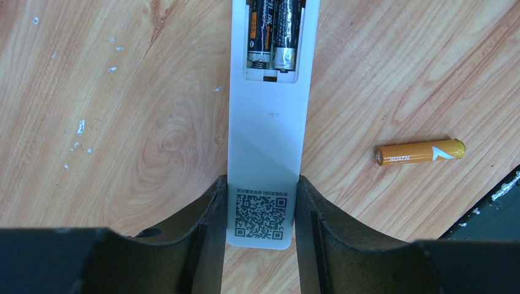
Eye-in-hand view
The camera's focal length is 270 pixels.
**Question:** Versus the orange battery seen at <448, 149>, is the dark battery seen at <262, 11> further right or further left in the image? Answer in JSON.
**Answer:** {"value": "left"}

**Question:** Picture-wise, does getting the orange battery seen at <448, 149> to the dark battery seen at <262, 11> require moving it down or up? Answer in JSON.
**Answer:** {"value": "up"}

**Question:** After a forward step of 73 millimetres, would the gripper's fingertips sit beyond the dark battery seen at <262, 11>? Answer in JSON.
**Answer:** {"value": true}

